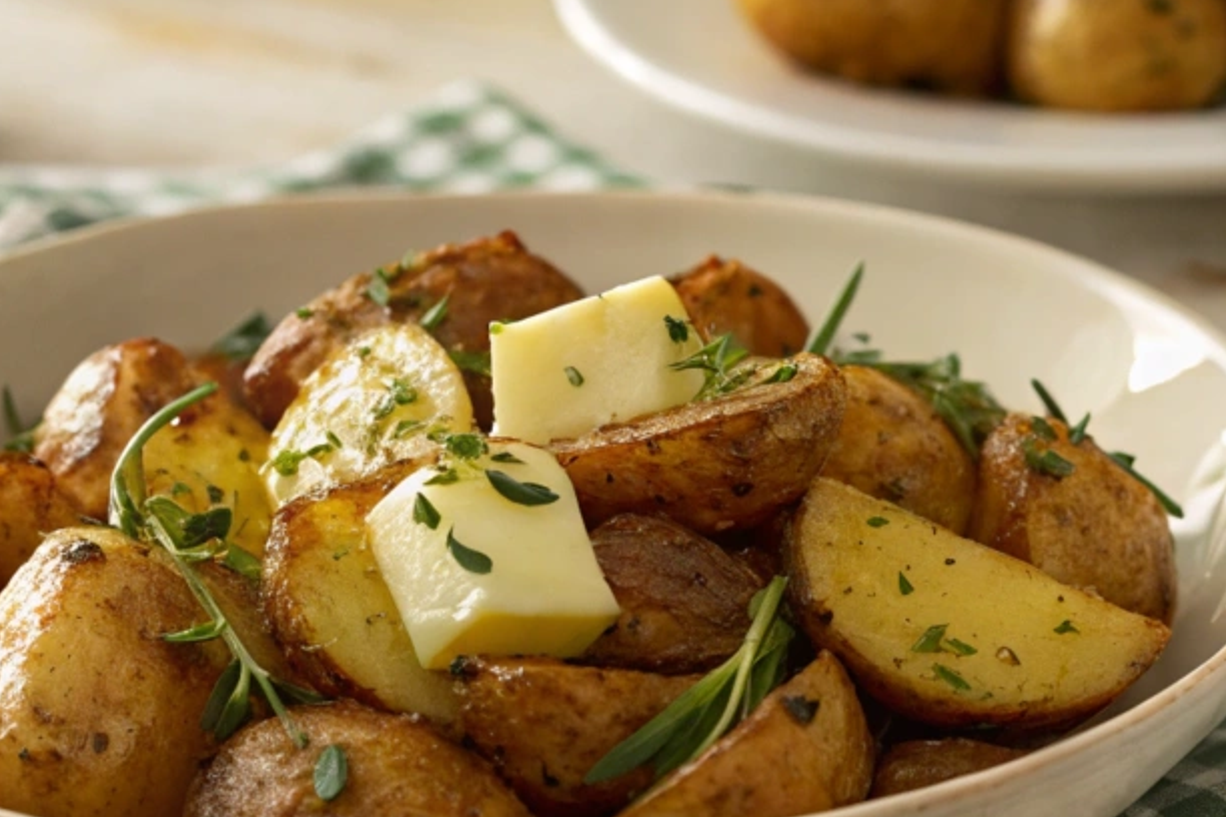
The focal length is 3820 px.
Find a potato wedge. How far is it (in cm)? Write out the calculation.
Location: (952, 617)
Opposite edges: (788, 551), (1124, 685)
Size in pixels = √((1124 − 788)² + (685 − 551)²) = 362 px
Real size ≈ 5.2 cm
Depth = focal length × real size ÷ size in pixels = 3820 × 5.2 ÷ 362 = 54.9 cm
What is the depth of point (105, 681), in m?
0.531
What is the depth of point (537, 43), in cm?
93.8
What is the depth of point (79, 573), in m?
0.540
